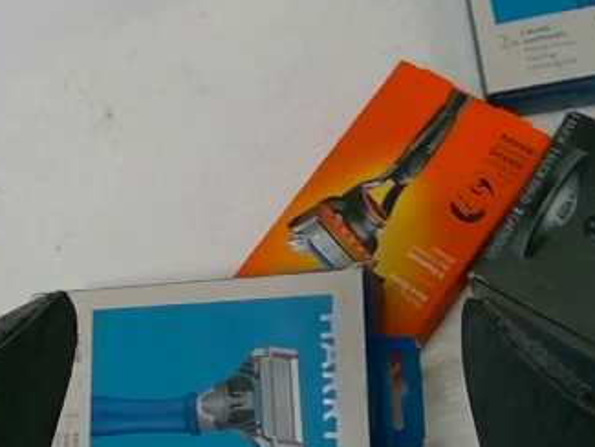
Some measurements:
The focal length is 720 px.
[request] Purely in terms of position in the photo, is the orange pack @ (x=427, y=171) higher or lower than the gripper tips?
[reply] higher
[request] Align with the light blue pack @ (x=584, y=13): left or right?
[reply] right
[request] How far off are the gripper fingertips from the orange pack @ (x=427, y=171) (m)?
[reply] 0.248
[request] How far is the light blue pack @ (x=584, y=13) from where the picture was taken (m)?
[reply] 0.379
